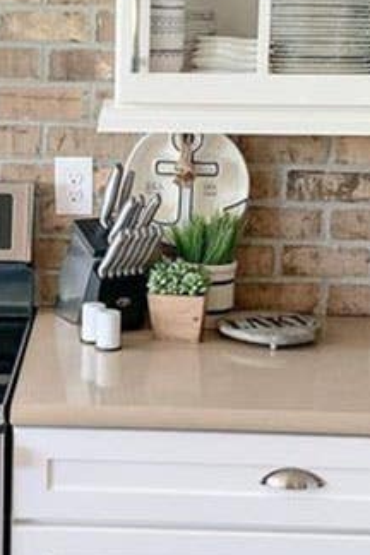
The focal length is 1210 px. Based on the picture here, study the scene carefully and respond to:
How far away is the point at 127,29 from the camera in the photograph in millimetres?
2054

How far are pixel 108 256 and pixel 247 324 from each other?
0.93 feet

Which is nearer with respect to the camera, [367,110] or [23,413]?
[23,413]

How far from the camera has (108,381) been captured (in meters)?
1.91

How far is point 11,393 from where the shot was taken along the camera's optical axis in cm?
186

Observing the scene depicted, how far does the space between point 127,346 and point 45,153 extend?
465mm

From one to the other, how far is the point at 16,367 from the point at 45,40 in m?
0.68

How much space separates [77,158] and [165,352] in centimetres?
47

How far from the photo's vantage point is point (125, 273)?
216 centimetres

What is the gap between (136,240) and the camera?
2138mm

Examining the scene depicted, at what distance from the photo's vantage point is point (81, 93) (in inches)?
91.6

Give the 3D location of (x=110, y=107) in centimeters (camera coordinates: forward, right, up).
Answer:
(213, -13, 30)

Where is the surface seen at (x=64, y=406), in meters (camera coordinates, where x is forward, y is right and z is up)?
(1.78, -0.18, -0.19)

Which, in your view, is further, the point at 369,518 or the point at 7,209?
the point at 7,209

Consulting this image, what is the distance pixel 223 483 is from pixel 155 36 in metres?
0.78

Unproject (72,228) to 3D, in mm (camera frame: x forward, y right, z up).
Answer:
(2300, -215, 93)

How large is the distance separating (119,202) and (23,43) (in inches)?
14.9

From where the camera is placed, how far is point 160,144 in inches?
92.1

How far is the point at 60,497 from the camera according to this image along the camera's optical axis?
1831 millimetres

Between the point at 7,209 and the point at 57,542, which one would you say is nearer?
the point at 57,542

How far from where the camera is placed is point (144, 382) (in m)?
1.91
